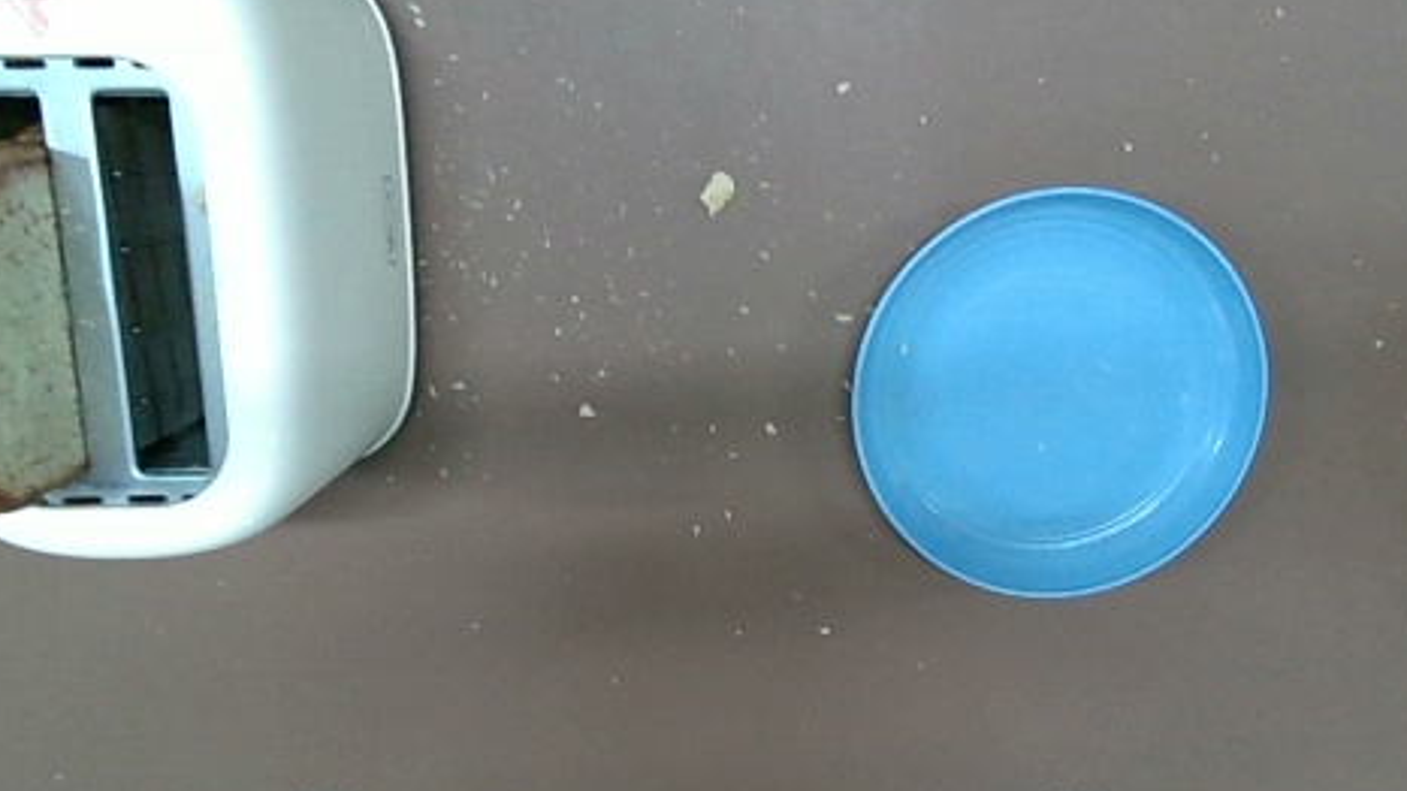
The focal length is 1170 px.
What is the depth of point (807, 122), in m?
0.545
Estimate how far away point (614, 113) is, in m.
0.540
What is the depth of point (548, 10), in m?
0.529
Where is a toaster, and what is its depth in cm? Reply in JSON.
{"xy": [200, 67], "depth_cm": 37.6}
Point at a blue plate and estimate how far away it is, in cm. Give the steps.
Position in the image: (1064, 366)
Opposite edges: (852, 392), (1266, 392)
Size in pixels = 1266 - 852 = 414 px
Actual size ≈ 20.0 cm
Distance from the camera = focal length × actual size / size in pixels = 1170 × 20.0 / 414 = 56.5 cm
